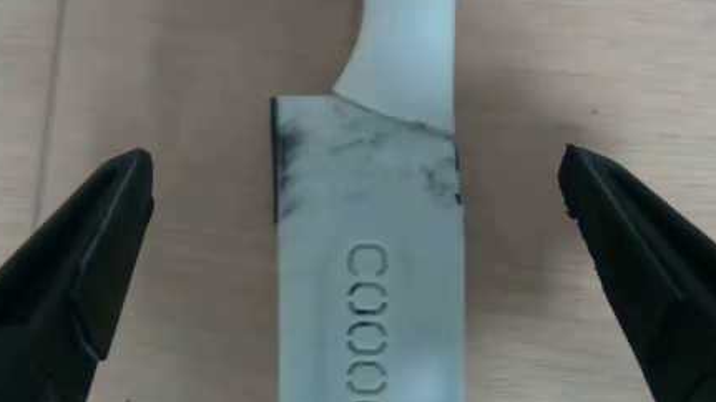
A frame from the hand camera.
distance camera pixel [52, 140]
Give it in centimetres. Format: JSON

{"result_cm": 14.8}

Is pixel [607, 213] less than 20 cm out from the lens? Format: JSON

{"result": true}

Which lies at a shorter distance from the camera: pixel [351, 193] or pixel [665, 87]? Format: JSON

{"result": "pixel [351, 193]"}

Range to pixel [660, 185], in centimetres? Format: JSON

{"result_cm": 15.8}

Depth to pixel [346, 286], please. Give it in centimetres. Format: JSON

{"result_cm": 13.1}

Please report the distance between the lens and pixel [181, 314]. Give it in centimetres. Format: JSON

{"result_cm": 14.6}

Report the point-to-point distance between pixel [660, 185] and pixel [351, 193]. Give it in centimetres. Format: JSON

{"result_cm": 9.1}

